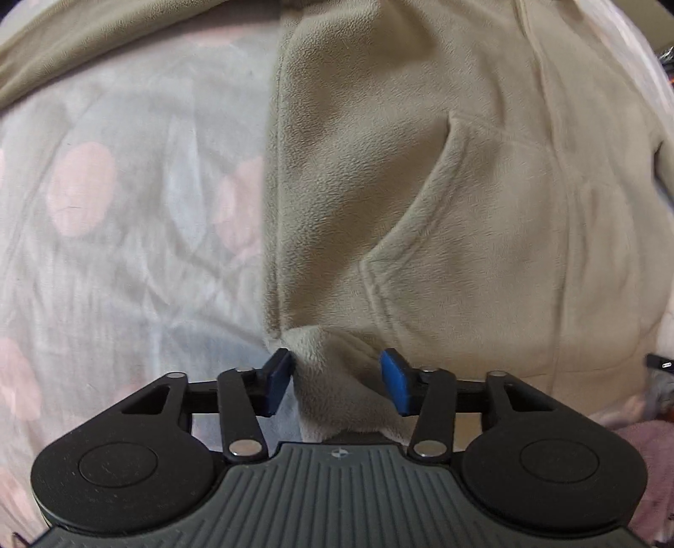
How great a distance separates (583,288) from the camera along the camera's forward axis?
0.728 ft

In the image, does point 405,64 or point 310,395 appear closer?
point 310,395

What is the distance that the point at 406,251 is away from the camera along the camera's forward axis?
0.189 m

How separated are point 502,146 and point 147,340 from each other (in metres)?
0.291

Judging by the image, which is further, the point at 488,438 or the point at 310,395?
the point at 310,395

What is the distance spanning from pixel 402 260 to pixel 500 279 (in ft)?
0.255

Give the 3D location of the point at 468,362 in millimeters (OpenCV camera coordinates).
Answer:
(88, 55, 197)

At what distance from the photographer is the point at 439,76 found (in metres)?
0.202

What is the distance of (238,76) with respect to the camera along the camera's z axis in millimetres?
185

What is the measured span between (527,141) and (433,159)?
10.6 centimetres

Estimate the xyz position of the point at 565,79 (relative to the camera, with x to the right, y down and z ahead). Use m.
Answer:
(0.266, -0.237, 0.237)

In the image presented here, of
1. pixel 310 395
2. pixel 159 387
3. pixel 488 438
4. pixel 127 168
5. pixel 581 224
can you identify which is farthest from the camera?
pixel 581 224

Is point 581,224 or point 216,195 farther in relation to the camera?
point 581,224

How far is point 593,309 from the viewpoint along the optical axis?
0.225m

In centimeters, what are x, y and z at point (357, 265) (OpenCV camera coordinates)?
(1.1, -0.9, 18.6)

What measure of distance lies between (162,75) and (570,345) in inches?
15.89

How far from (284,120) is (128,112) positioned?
0.415 feet

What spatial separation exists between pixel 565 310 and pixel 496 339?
0.084 meters

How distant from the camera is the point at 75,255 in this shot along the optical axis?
16.2 cm

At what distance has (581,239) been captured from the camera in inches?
8.74

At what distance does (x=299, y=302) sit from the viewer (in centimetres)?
17.6

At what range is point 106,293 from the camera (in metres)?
0.166

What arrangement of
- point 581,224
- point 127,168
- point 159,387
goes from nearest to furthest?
point 159,387
point 127,168
point 581,224
